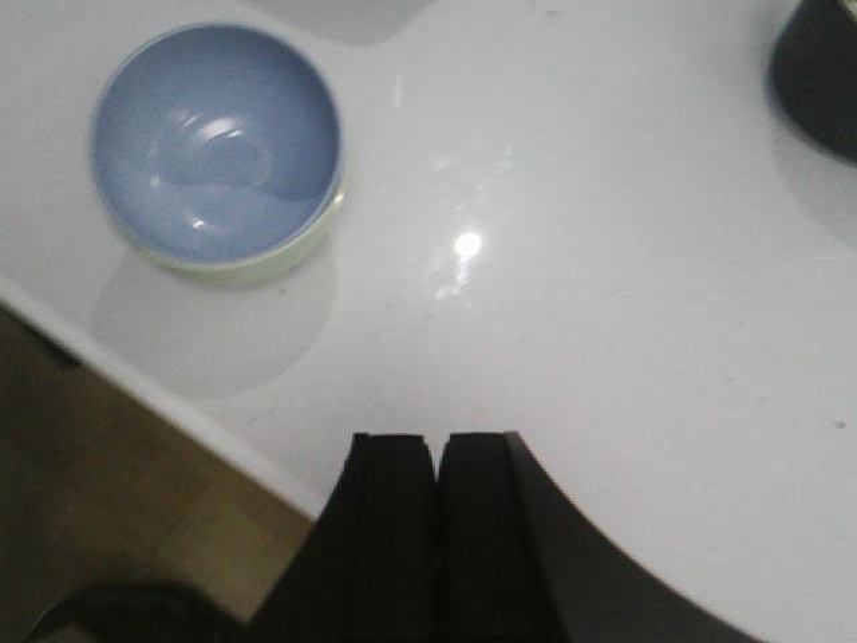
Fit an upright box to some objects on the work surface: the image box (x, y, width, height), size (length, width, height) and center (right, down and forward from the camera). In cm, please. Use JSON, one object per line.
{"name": "blue bowl", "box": [91, 24, 250, 257], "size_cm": [13.2, 12.9, 9.1], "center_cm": [-11.5, -8.2, 38.1]}

